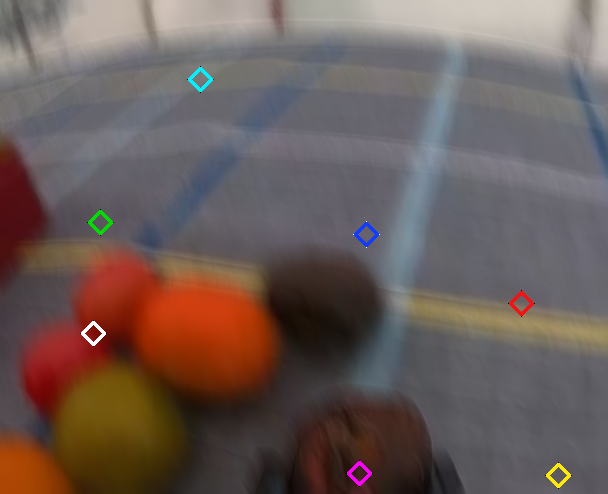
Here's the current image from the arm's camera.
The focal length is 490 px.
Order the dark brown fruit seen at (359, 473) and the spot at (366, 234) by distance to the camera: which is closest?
dark brown fruit seen at (359, 473)
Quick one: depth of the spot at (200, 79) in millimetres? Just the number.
371
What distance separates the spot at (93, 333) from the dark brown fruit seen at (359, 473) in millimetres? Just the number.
95
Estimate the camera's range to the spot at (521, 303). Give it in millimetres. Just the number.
161
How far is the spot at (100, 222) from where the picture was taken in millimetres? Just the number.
227
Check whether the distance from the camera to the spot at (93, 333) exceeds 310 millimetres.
No.
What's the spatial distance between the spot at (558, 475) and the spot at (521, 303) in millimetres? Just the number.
67
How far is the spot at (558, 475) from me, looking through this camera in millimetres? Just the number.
110
